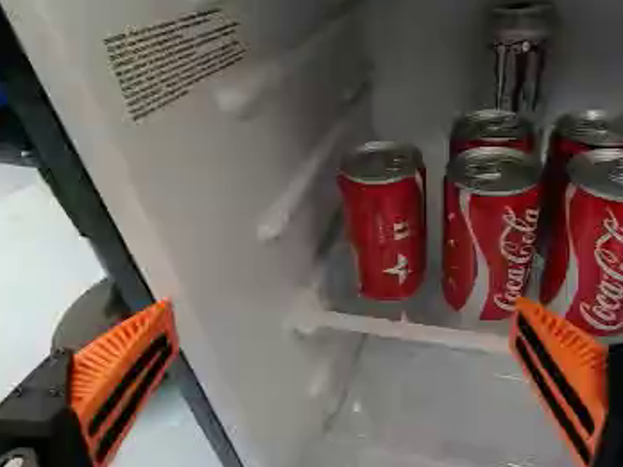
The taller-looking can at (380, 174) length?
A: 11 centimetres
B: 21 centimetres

A

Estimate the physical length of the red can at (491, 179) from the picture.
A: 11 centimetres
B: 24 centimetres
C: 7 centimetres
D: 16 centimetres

A

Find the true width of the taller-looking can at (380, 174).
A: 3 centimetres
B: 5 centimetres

B

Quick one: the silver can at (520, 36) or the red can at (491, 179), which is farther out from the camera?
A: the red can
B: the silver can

B

